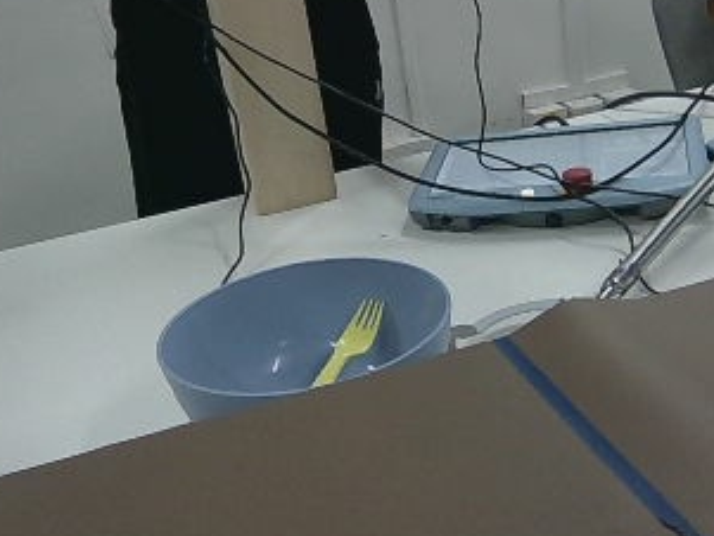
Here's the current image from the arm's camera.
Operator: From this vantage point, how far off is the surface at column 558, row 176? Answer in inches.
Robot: 41.6in
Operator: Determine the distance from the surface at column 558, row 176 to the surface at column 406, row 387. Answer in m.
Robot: 0.494m
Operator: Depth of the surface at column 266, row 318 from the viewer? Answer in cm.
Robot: 80.5cm
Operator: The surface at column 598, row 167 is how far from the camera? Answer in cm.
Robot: 110.0cm
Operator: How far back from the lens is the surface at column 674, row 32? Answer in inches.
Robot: 65.0in
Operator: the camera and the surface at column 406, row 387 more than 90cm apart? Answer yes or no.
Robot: No
